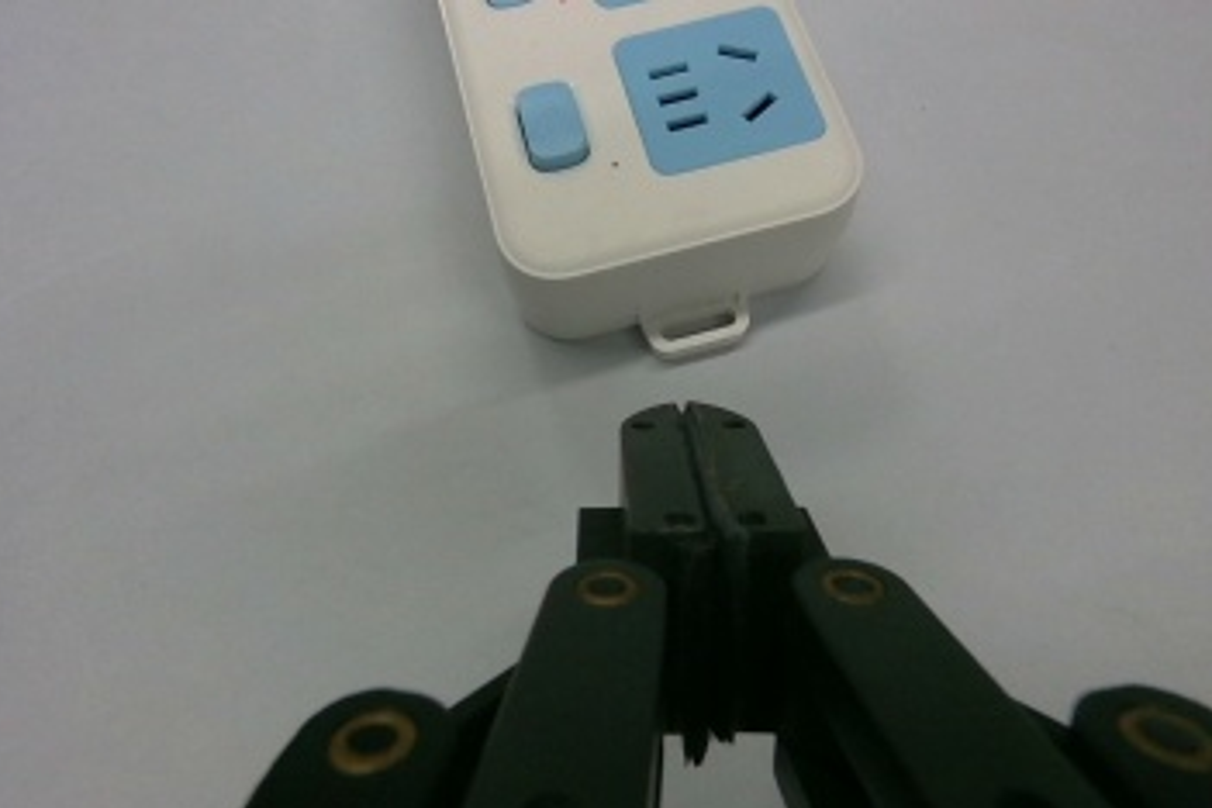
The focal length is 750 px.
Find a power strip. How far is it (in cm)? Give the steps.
Location: (668, 157)
Endpoints: (481, 179), (861, 179)
Size in the image = 861 − 481 = 380 px
Physical size ≈ 7.1 cm
Depth = focal length × physical size / size in the image = 750 × 7.1 / 380 = 14.0 cm
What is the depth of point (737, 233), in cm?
13.6
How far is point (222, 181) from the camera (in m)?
0.179
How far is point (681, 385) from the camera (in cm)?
15.8
